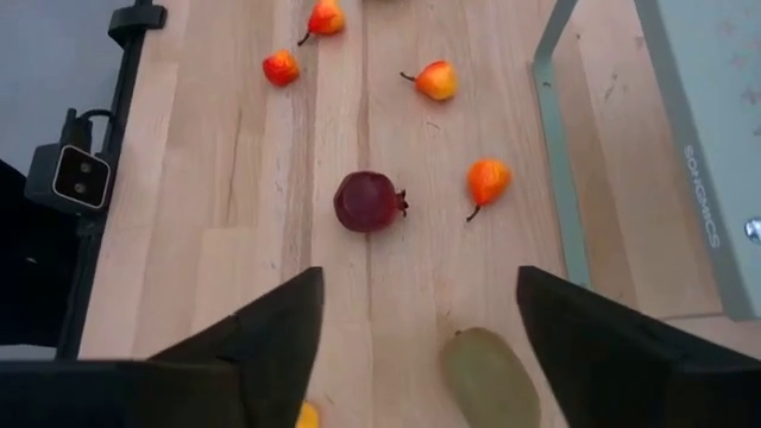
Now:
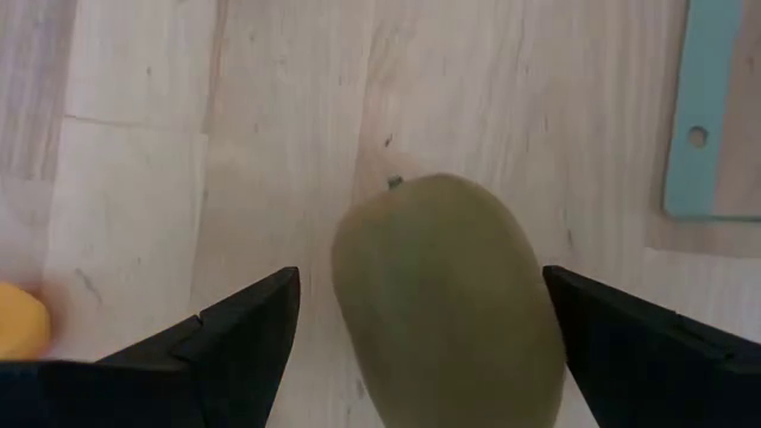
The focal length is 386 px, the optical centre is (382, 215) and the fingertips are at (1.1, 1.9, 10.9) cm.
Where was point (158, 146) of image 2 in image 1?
[353, 332]
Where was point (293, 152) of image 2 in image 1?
[409, 324]
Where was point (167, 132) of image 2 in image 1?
[355, 324]
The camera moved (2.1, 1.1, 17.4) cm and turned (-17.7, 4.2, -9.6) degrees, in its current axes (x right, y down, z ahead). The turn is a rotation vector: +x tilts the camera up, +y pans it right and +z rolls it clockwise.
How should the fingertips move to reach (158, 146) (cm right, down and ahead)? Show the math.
Match in image 1: (353, 332)
Lens distortion: small
Corrected for the turn = (353, 332) rotated by (17.7, -4.2, 9.6) degrees = (317, 202)
Parallax in x = 317 − 158 = 159 px
Pixels from centre = 317 − 382 = -65 px
Depth = (focal length × move right − pixels from centre × move ahead) / parallax = (386 × 2.1 − (-65) × 17.4) / 159 = (810.6 − (-1131)) / 159 = 1941.6 / 159 = 12.2 cm
Right of the camera = (x − centre x) × depth / focal length = (158 − 382) × 12.2 / 386 = -7.1 cm
Down from the camera = (y − centre y) × depth / focal length = (146 − 215) × 12.2 / 386 = -2.2 cm
From the fingertips = (right, down, depth) − fingertips = (-7.1, -2.2, 12.2) − (1.1, 1.9, 10.9) = (-8.2, -4.1, 1.3) cm
Between the fingers? no
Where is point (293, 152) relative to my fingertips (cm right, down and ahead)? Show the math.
Match in image 1: (409, 324)
Lens distortion: small
Corrected for the turn = (409, 324) rotated by (17.7, -4.2, 9.6) degrees = (372, 203)
Parallax in x = 372 − 293 = 79 px
Pixels from centre = 372 − 382 = -10 px
Depth = (focal length × move right − pixels from centre × move ahead) / parallax = (386 × 2.1 − (-10) × 17.4) / 79 = (810.6 − (-174)) / 79 = 984.6 / 79 = 12.5 cm
Right of the camera = (x − centre x) × depth / focal length = (293 − 382) × 12.5 / 386 = -2.9 cm
Down from the camera = (y − centre y) × depth / focal length = (152 − 215) × 12.5 / 386 = -2.0 cm
From the fingertips = (right, down, depth) − fingertips = (-2.9, -2.0, 12.5) − (1.1, 1.9, 10.9) = (-4.0, -3.9, 1.6) cm
Between the fingers? no
